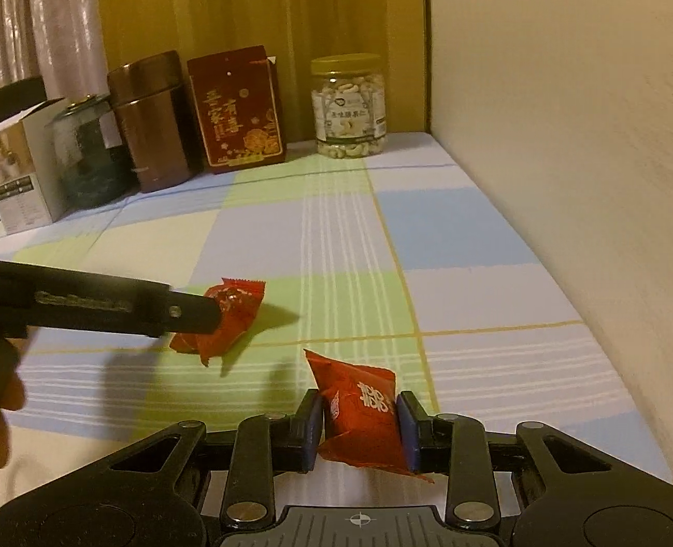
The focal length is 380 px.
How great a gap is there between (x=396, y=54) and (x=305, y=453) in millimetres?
593

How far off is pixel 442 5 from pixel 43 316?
567 mm

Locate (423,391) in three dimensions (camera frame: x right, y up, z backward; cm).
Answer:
(4.8, -6.5, -20.5)

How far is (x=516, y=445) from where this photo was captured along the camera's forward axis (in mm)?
78

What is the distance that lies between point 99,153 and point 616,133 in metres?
0.61

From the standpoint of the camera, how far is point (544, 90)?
0.830 ft

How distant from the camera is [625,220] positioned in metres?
0.18

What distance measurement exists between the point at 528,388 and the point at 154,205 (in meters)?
0.48

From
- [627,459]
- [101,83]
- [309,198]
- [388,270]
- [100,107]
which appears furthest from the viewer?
[101,83]

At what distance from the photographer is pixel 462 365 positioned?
0.21 m

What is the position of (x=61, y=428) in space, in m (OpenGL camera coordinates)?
(-0.188, -0.099, -0.198)

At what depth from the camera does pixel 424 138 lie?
0.57 m

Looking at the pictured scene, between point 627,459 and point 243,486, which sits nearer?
point 243,486

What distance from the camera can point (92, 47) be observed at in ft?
1.57

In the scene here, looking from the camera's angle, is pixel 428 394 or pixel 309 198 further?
pixel 309 198

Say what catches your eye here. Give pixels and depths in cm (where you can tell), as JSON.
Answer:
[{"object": "white carton", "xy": [18, 171]}, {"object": "dark glass jar", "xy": [86, 154]}, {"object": "red snack packet", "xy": [360, 415], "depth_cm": 12.5}]

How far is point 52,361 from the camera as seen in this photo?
253 mm

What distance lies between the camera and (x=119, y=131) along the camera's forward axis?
1.593ft
